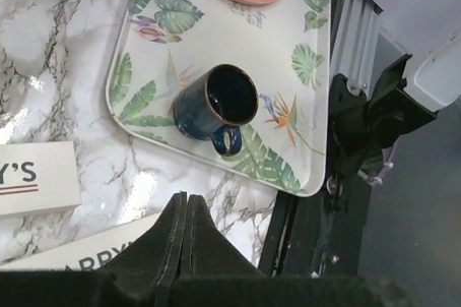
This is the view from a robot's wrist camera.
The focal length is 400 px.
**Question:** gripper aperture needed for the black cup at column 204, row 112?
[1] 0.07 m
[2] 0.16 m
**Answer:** [1]

